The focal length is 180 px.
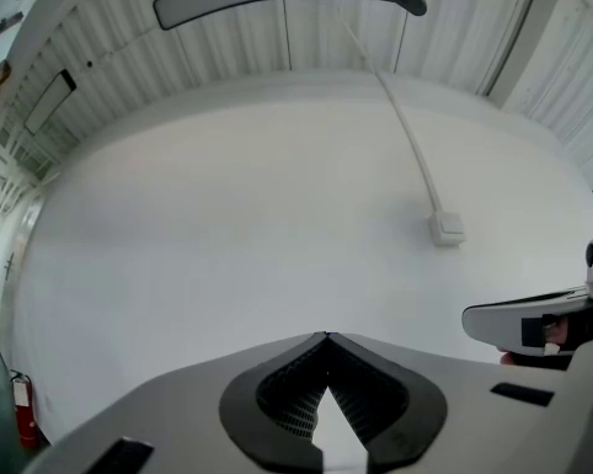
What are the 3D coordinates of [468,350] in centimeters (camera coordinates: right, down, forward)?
(40.4, 28.1, 29.0)

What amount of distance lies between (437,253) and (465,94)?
1.34 m

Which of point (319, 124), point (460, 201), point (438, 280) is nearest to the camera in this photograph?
point (438, 280)

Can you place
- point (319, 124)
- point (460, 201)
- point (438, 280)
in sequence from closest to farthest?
point (438, 280), point (460, 201), point (319, 124)

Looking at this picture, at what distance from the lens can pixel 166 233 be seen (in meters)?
0.56

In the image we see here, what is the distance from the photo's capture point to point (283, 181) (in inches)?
22.39

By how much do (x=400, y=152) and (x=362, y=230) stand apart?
36.6 centimetres

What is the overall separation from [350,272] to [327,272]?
53 mm

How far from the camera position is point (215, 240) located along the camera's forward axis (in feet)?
1.70

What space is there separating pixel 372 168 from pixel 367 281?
36.7 cm

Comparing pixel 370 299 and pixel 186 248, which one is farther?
pixel 186 248

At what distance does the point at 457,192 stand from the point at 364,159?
335mm

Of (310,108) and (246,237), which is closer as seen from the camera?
(246,237)

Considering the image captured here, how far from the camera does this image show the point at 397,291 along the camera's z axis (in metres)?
0.39

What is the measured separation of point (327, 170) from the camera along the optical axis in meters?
0.56

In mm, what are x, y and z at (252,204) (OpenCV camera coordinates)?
(-130, -94, 548)

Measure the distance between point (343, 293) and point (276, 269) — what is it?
17.3 centimetres

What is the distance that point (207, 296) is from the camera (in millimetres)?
454

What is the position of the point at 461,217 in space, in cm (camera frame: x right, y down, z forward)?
(49.9, -6.3, 43.0)

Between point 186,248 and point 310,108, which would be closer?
point 186,248

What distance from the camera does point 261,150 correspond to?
0.65 metres

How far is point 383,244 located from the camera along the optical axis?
0.44 meters

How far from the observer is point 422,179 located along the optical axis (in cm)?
50.5
